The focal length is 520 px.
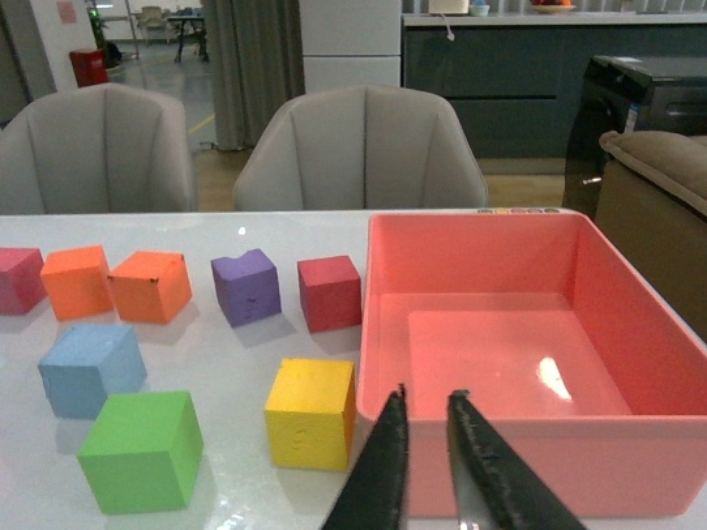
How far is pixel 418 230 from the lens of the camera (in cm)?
59.7

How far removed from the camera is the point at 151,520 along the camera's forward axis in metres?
0.37

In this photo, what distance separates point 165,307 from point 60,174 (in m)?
0.69

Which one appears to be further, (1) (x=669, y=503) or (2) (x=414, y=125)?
(2) (x=414, y=125)

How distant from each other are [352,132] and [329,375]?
2.490ft

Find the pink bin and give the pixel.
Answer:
[558, 456]

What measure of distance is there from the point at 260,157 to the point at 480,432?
97.8cm

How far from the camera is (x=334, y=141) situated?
1.08 metres

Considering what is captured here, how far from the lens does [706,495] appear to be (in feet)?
1.24

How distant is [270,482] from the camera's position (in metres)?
0.40

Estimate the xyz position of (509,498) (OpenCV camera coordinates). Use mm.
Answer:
(21, 32, 69)

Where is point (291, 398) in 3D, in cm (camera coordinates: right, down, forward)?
(-4.7, 10.1, 38.9)

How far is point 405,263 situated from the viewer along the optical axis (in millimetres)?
617

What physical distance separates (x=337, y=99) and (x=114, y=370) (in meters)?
0.77

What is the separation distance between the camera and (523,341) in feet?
1.79

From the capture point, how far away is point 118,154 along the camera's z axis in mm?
1097

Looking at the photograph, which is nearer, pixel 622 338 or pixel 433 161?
pixel 622 338
